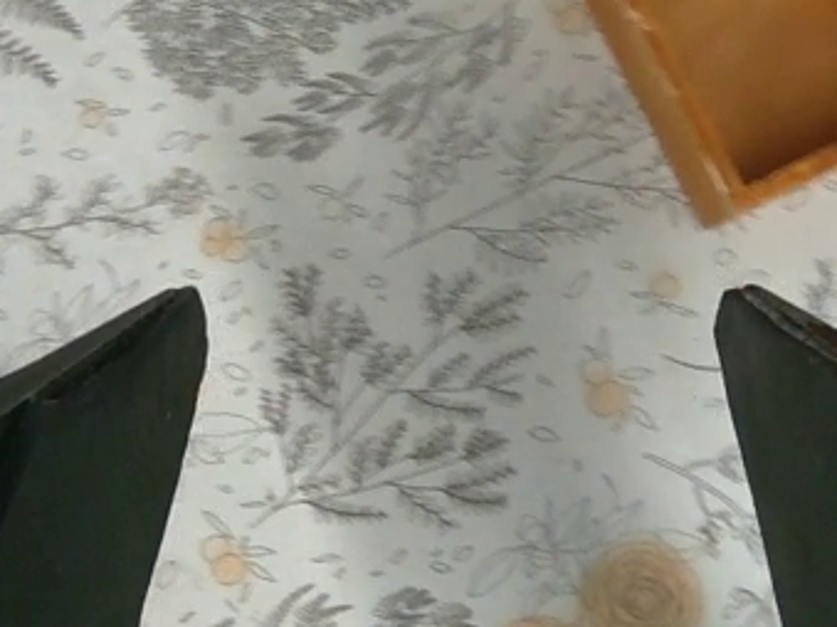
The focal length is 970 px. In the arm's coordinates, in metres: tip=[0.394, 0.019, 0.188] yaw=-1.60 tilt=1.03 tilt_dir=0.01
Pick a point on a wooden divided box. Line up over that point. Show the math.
Wooden divided box: at (788, 25)
Going straight down, the gripper lands at: (501, 331)
Gap right in the image: about 0.099 m
Gap up in the image: about 0.104 m
Image right, in the arm's axes = (cos(yaw), sin(yaw)) = (cos(-1.60), sin(-1.60)) = (-0.029, -1.000)
Image up, in the arm's axes = (-sin(yaw), cos(yaw)) = (1.000, -0.029)
Move = gap right * image right + gap up * image up = 0.099 * (-0.029, -1.000) + 0.104 * (1.000, -0.029) = (0.101, -0.102) m
New position = tip + move = (0.394, 0.019) + (0.101, -0.102) = (0.495, -0.083) m
Length of the move = sqrt(0.101^2 + (-0.102)^2) = 0.144 m
Lined up before the move (within 0.02 m)? 0.144 >= 0.02, so no
